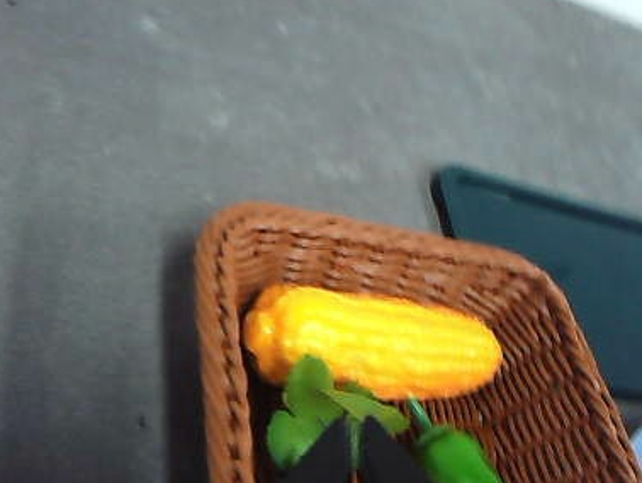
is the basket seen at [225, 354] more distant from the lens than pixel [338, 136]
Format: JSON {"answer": false}
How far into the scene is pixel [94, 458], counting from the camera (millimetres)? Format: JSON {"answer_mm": 306}
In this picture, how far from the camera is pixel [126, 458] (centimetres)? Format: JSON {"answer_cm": 31.1}
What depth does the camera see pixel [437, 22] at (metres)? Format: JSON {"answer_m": 0.669}
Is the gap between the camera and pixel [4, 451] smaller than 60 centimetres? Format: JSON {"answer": true}
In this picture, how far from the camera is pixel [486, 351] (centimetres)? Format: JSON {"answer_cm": 36.3}
